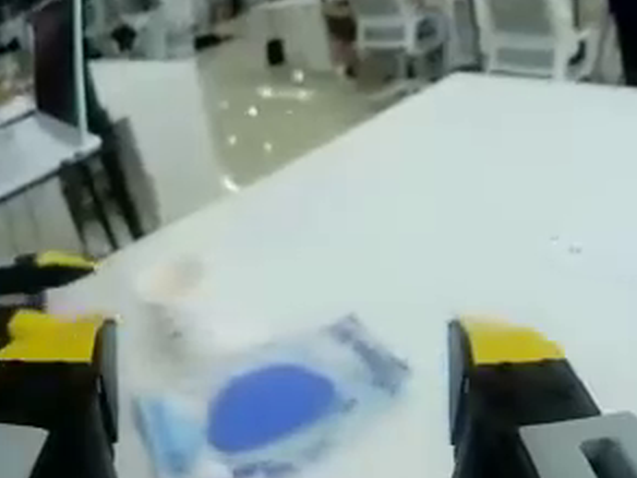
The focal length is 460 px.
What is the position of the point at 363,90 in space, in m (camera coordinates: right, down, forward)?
(0.393, -1.248, 3.785)

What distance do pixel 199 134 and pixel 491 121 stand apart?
64.56 inches

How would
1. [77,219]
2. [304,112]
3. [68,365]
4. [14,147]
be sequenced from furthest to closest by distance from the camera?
[304,112] → [77,219] → [14,147] → [68,365]

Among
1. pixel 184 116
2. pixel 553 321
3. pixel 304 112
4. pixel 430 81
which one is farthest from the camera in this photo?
pixel 304 112

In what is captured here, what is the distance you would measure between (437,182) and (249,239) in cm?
28.1

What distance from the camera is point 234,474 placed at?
327 mm

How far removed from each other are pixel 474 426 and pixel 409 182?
0.63m

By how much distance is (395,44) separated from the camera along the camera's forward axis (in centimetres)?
282.2

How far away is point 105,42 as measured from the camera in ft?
15.23

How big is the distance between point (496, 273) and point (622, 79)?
2602 mm

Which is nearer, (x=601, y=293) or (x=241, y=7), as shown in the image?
(x=601, y=293)

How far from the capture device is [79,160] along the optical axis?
2.061ft

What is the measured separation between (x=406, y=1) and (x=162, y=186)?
1.92m

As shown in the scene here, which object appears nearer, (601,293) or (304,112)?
(601,293)

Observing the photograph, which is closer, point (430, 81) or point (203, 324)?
point (203, 324)

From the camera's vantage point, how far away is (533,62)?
7.017 feet

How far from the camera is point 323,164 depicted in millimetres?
791

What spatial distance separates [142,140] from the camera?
6.471 feet

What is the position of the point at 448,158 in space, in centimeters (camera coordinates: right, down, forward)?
(21.1, -12.3, 72.2)

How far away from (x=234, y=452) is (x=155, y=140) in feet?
6.25

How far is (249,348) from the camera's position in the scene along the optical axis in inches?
17.80

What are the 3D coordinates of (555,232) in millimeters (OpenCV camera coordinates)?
(282, 7, 506)

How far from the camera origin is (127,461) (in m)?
0.34
